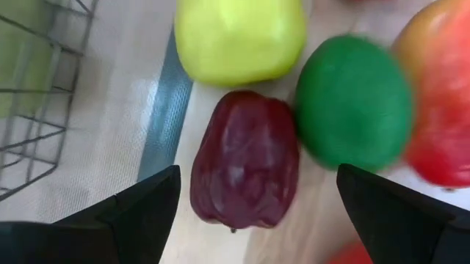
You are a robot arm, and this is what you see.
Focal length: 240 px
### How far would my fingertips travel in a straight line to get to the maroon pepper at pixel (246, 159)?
Around 0.7 in to the maroon pepper at pixel (246, 159).

